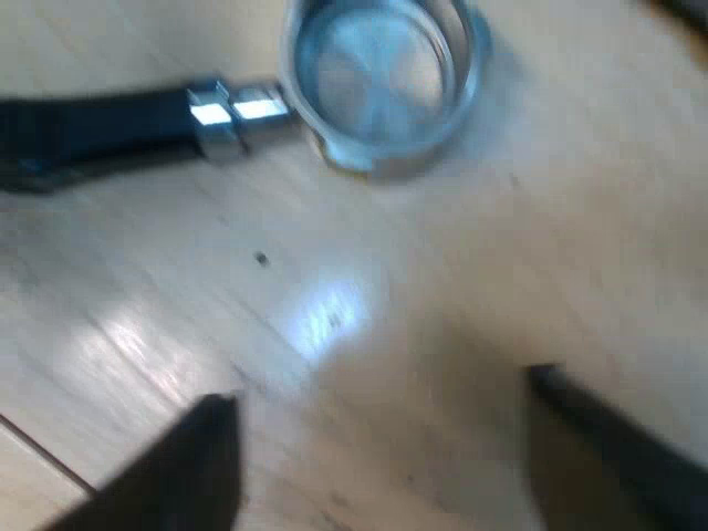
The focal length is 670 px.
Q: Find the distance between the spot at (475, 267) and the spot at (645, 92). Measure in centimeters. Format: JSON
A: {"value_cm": 8.4}
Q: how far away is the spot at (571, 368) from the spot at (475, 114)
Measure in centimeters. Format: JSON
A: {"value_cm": 9.5}
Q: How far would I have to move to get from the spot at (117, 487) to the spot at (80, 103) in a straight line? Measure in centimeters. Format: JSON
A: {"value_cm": 15.9}
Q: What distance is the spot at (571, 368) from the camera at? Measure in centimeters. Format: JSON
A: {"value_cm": 23.7}
